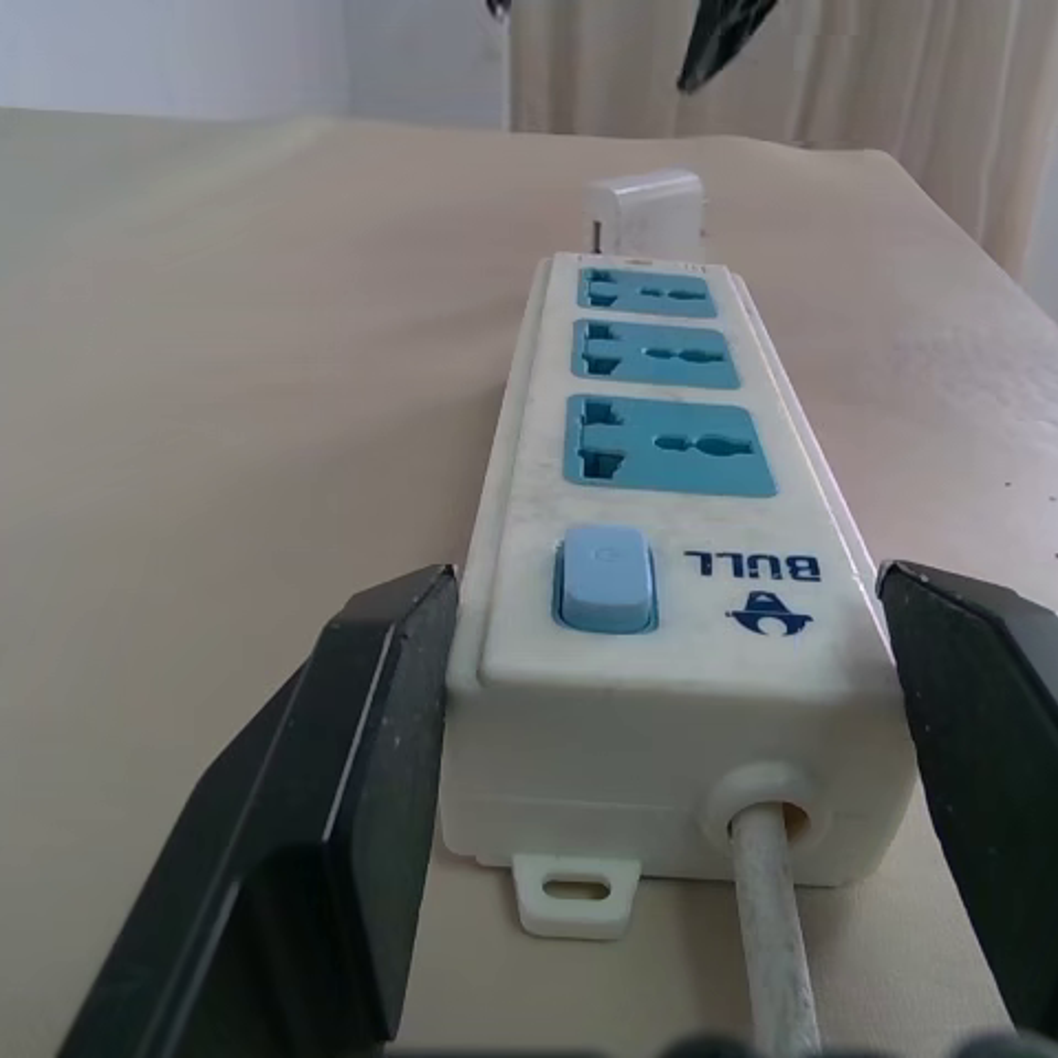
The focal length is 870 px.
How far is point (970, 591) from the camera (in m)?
0.087
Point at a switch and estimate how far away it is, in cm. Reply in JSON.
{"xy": [609, 583], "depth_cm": 10.5}
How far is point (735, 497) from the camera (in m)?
0.131
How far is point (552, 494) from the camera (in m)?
0.128
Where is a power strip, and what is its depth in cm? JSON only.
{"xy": [673, 655], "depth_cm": 10.1}
